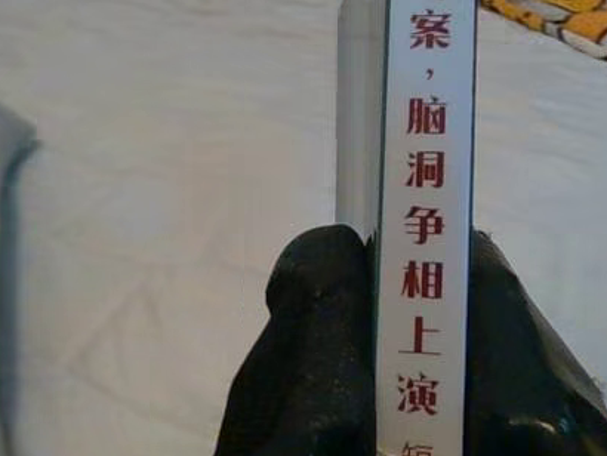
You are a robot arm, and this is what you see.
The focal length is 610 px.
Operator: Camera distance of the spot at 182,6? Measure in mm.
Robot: 812 millimetres from the camera.
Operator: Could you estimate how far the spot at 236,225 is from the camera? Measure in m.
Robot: Approximately 0.425 metres.
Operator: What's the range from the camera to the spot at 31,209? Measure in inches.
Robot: The spot at 31,209 sits about 18.1 inches away.
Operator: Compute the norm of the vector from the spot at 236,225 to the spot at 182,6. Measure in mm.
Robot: Approximately 500 millimetres.
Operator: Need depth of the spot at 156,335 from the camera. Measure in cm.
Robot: Depth: 34.9 centimetres.
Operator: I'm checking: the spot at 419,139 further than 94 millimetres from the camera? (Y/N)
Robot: N
